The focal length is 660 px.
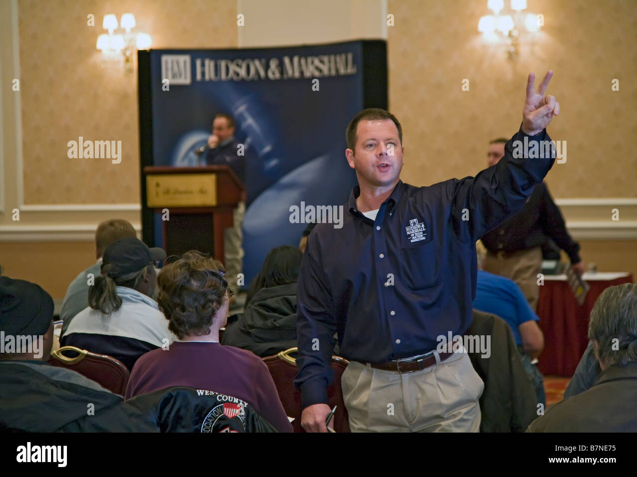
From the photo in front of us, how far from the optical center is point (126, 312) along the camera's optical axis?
254 centimetres

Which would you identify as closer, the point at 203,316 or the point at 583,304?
the point at 203,316

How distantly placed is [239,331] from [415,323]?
0.96 m

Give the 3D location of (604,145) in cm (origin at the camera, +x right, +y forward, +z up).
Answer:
(280, 650, 91)

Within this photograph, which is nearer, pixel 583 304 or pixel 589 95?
pixel 583 304

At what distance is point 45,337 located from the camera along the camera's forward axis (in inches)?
70.3

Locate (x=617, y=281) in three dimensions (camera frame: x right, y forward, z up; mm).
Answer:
(2219, 4933, -317)

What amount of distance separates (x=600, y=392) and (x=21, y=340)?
1385mm

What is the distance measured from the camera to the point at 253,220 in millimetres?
6517

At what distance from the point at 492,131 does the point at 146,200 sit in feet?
11.3

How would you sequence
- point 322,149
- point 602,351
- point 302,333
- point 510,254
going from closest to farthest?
point 602,351 < point 302,333 < point 510,254 < point 322,149

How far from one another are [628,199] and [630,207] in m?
0.08

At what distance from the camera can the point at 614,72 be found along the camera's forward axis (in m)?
6.45

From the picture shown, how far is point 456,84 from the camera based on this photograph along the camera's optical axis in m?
6.68

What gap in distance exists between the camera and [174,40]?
7042 mm

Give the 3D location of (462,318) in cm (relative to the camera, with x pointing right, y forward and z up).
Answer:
(40, 184, -22)

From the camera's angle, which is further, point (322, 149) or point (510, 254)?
point (322, 149)

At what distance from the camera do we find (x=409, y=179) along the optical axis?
6827 mm

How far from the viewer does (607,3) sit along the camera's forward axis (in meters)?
6.42

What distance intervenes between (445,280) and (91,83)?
6.28m

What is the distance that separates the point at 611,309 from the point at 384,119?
794mm

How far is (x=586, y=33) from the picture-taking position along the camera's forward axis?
646 cm

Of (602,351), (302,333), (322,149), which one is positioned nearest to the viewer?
(602,351)
